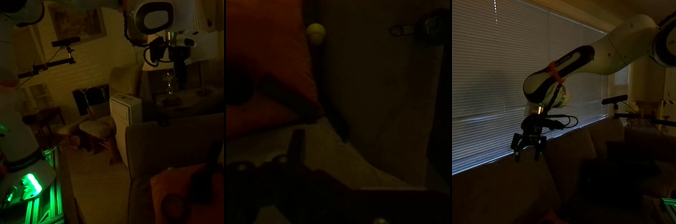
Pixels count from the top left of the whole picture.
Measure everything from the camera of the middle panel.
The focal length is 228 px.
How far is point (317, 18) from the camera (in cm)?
69.1
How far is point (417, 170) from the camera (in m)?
0.681
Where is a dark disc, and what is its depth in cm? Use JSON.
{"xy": [234, 86], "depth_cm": 50.1}
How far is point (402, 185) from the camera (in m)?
0.566
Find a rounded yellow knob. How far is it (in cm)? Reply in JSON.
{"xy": [316, 34], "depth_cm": 66.9}
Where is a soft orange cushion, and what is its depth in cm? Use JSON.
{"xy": [261, 52], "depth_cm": 56.3}
